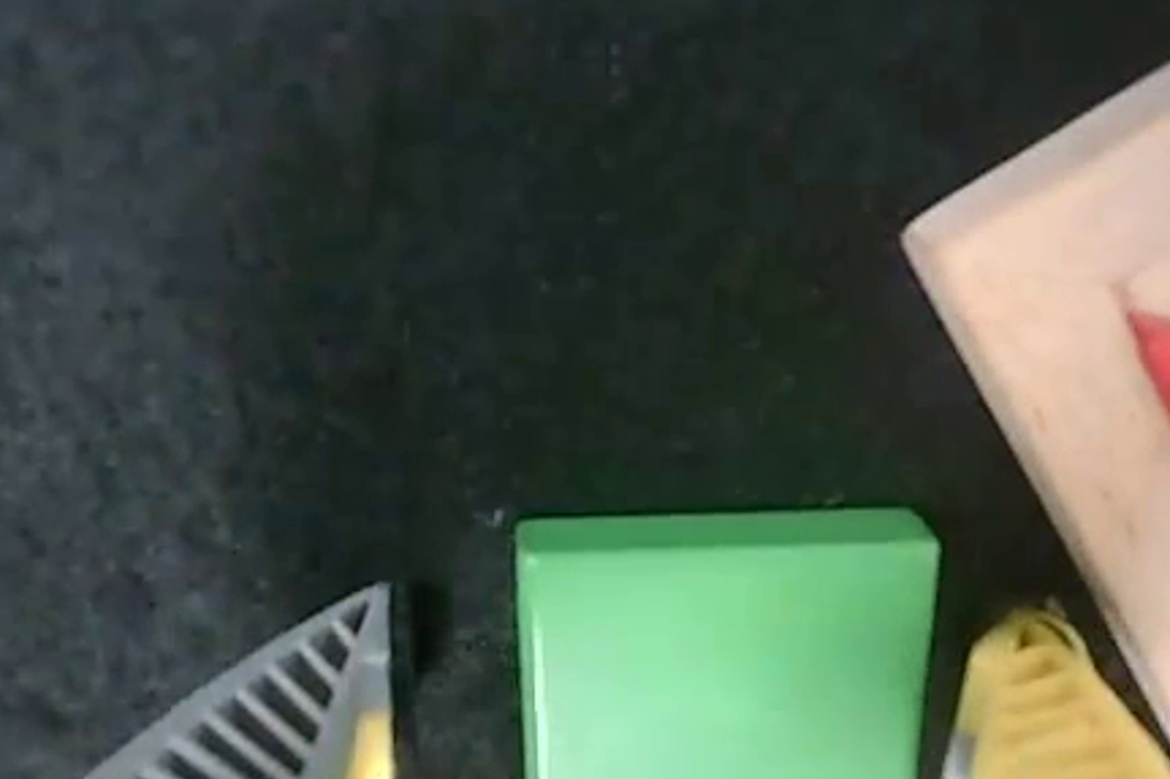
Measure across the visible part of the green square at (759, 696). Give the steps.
True size ≈ 3.5 cm
Endpoints: (524, 700), (920, 694)
Size in the image = √((920 - 524)² + (700 - 694)²) = 396 px
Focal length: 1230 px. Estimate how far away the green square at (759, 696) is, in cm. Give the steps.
Distance from the camera = focal length × true size / size in the image = 1230 × 3.5 / 396 = 10.9 cm
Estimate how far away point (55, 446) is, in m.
0.11
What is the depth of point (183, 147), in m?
0.10
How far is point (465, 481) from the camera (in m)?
0.11
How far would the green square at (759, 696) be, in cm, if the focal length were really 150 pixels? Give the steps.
Distance from the camera = focal length × true size / size in the image = 150 × 3.5 / 396 = 1.3 cm
